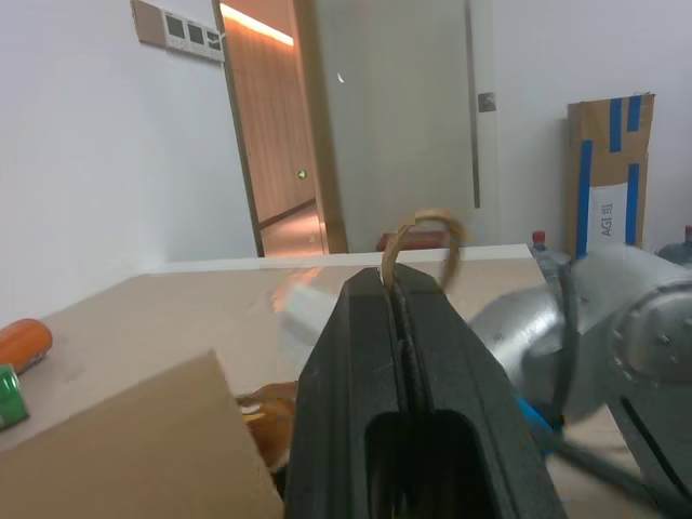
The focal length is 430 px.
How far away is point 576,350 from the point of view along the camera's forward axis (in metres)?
0.20

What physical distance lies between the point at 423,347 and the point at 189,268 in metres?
0.91

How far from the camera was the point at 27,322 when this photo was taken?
0.52m

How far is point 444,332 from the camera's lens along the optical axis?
6.8 centimetres

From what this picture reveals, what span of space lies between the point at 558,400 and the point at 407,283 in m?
0.17

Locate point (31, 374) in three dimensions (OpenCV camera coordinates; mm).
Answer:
(-368, 136, 496)

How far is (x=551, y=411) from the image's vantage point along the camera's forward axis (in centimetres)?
20.6

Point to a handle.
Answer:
[421, 233]

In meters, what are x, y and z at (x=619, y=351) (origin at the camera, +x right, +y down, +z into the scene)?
(0.126, 0.043, 0.194)

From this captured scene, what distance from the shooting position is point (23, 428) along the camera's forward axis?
1.267 feet

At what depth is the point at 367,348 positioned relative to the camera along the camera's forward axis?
0.07 m

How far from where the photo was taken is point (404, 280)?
0.271ft

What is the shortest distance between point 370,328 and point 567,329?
0.17 metres

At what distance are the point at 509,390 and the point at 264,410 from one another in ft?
0.81

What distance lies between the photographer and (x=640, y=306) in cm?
18.7

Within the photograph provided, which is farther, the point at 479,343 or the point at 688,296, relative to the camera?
the point at 688,296
